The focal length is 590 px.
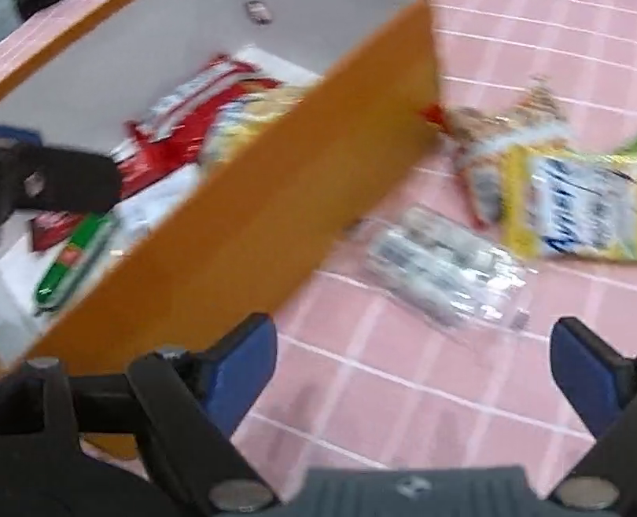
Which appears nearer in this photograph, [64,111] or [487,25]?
[64,111]

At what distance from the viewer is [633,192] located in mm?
295

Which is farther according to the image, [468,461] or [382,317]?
[382,317]

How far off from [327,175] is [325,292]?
7.1 cm

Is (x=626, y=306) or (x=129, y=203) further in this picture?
(x=129, y=203)

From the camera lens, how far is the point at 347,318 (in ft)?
1.08

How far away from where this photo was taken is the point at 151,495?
0.06m

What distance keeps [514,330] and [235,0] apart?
338 mm

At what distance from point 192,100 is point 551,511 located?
41.5 centimetres

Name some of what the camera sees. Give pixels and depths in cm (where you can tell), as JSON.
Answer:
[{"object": "orange-red packet", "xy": [503, 137], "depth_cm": 31.7}, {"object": "clear packet", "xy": [440, 271]}]

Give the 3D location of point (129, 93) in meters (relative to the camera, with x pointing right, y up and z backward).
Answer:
(-0.150, 0.123, -0.430)

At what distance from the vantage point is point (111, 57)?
0.40 m

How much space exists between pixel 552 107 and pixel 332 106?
0.463 ft

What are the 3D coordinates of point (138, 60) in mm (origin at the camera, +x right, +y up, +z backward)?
(-142, 146, -418)

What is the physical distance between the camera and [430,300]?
313 mm

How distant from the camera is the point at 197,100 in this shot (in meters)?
0.42

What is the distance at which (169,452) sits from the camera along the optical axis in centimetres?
7.1

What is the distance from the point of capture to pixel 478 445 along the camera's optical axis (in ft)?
0.91
